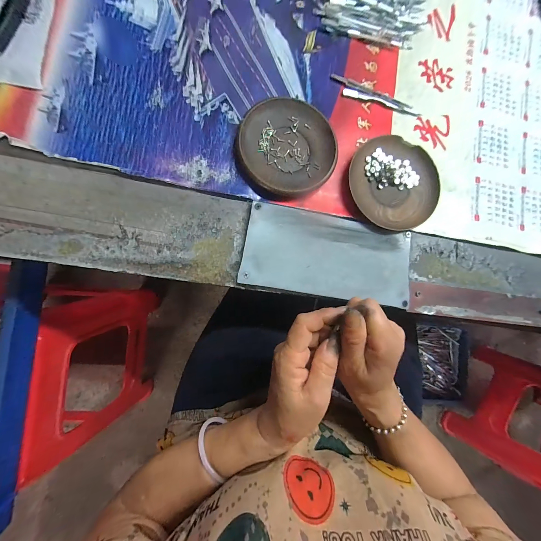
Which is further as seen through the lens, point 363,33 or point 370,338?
point 363,33

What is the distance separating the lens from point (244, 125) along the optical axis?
27.9 cm

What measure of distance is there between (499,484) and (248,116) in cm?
171.5

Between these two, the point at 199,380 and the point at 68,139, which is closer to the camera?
the point at 68,139

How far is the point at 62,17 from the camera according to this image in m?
0.275

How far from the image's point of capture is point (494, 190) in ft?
1.106

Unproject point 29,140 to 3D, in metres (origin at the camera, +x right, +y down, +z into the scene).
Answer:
(-0.246, -0.133, 0.255)

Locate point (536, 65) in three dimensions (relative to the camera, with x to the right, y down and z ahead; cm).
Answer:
(40.0, -30.9, 37.6)

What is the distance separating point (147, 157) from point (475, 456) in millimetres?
1608

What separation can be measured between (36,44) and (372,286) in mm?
451

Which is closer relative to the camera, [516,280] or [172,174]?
[172,174]

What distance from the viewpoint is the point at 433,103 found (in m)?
0.336

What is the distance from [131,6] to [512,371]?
4.445 ft

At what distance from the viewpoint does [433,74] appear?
343 millimetres

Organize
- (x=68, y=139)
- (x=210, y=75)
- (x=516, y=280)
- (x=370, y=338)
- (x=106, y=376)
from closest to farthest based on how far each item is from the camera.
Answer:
(x=370, y=338) → (x=68, y=139) → (x=210, y=75) → (x=516, y=280) → (x=106, y=376)

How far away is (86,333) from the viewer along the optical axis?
0.594 m

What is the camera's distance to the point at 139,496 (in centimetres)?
25.5

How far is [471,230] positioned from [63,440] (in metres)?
0.749

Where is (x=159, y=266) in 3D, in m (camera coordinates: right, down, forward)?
(-0.118, -0.004, 0.267)

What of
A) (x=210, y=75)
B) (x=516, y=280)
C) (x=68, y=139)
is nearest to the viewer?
(x=68, y=139)

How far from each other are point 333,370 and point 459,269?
0.227m

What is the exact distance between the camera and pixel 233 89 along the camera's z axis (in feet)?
0.972

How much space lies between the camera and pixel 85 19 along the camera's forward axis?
27.8 centimetres
